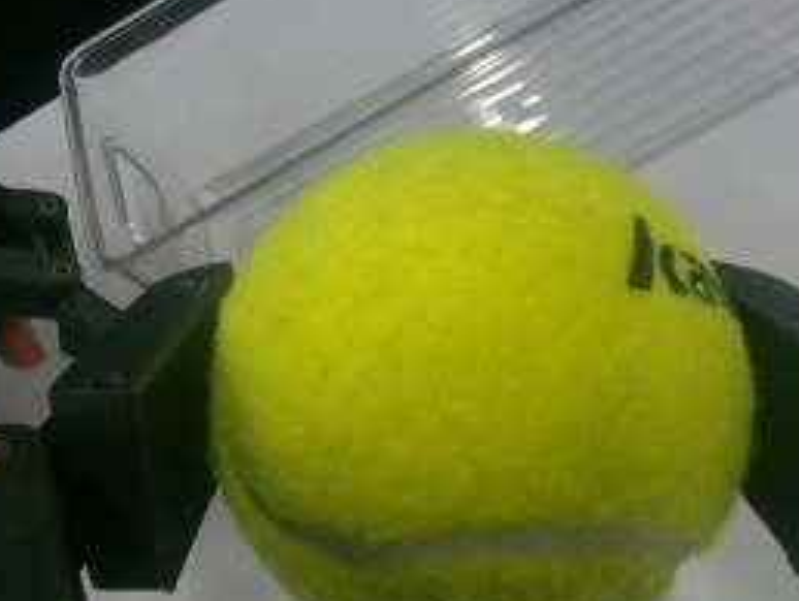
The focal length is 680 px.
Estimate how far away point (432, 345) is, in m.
0.064
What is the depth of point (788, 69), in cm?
22.3
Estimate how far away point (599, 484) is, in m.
0.064
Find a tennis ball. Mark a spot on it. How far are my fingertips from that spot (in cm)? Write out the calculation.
Where the fingertips would meet: pixel (467, 361), depth ≈ 11.2 cm
Tennis ball: pixel (481, 407), depth ≈ 6.3 cm
Ahead = object depth − fingertip depth = 6.3 − 11.2 = -4.9 cm
Right of the fingertips ≈ -0.3 cm
Down from the fingertips ≈ 0.1 cm
Distance = √(ahead² + right² + down²) = √((-4.9)² + (-0.3)² + 0.1²) = 4.9 cm
